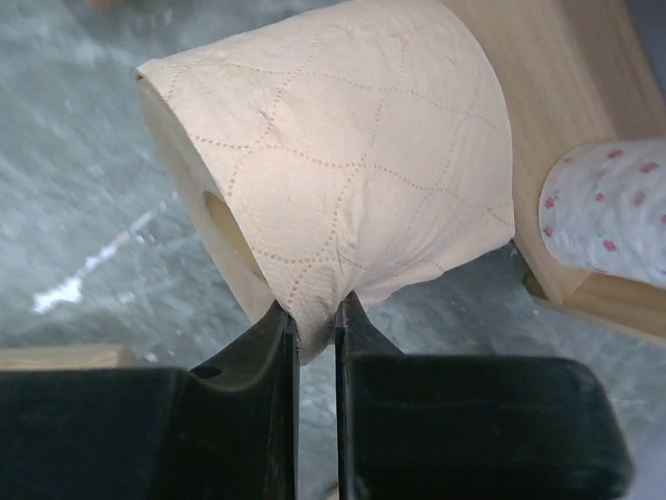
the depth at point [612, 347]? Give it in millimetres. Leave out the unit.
496
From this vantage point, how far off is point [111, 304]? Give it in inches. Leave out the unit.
12.4
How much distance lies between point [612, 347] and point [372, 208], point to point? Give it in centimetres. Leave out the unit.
50.6
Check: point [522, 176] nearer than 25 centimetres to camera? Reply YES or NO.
NO
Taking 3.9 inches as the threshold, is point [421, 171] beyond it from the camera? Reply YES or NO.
YES
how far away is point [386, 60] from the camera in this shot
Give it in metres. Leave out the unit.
0.138
